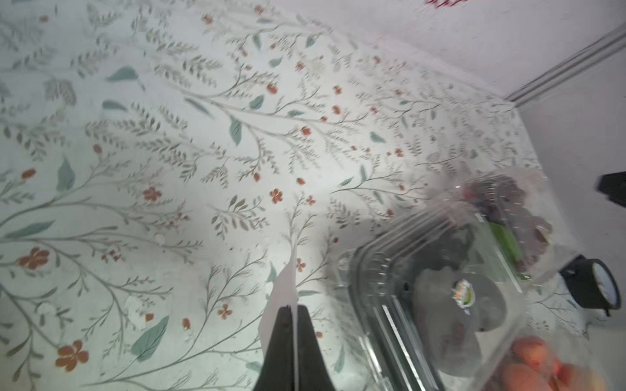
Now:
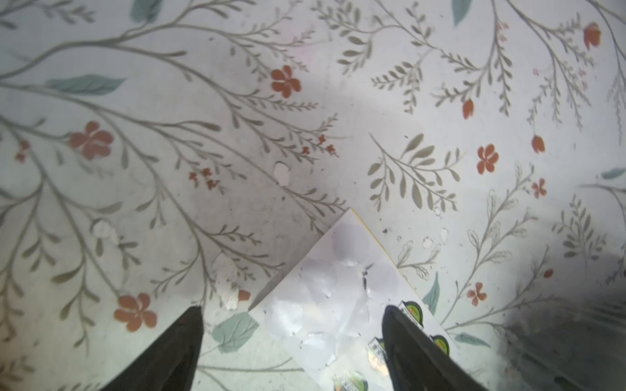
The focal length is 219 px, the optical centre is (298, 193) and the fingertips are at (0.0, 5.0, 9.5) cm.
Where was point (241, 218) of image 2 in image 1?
[139, 271]
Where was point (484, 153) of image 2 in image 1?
[273, 193]
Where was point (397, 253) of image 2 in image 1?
[242, 258]
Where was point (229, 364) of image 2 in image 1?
[147, 369]
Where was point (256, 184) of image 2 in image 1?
[145, 249]
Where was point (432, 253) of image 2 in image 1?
[263, 251]
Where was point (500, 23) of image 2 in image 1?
[259, 138]
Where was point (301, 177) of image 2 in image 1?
[172, 236]
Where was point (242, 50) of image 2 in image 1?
[124, 187]
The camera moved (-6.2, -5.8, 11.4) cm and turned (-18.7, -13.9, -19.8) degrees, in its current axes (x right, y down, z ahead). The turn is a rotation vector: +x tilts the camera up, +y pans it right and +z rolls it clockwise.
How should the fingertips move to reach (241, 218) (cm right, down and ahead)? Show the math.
Match in image 1: (139, 271)
Lens distortion: small, but non-square pixels can throw off triangulation
Depth by eye ≈ 10.9 cm
Right of the camera = (x − centre x) × depth ÷ focal length = (241 − 298) × 10.9 ÷ 219 = -2.8 cm
Down from the camera = (y − centre y) × depth ÷ focal length = (218 − 193) × 10.9 ÷ 219 = 1.2 cm
Offset = (right, down, depth) − fingertips = (-2.8, 1.2, 10.9) − (0.0, 5.0, 9.5) = (-2.8, -3.8, 1.4) cm
Is that point where the fingertips would close? no
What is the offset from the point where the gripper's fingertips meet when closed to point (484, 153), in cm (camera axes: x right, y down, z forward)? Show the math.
Match in image 1: (273, 193)
Lens distortion: small
Without the rotation = (273, 193) rotated by (18.7, 13.9, 19.8) degrees = (340, 120)
Parallax in x = 340 − 484 = -144 px
Pixels from centre = 340 − 298 = 42 px
Depth = (focal length × move right − pixels from centre × move ahead) ÷ parallax = (219 × (-6.2) − 42 × 11.4) ÷ (-144) = (-1357.8 − 478.8) ÷ (-144) = -1836.6 ÷ (-144) = 12.8 cm
Right of the camera ≈ 11.0 cm
Down from the camera ≈ -2.2 cm
Offset = (right, down, depth) − fingertips = (11.0, -2.2, 12.8) − (0.0, 5.0, 9.5) = (11.0, -7.2, 3.3) cm
Is that point where the fingertips would close? no
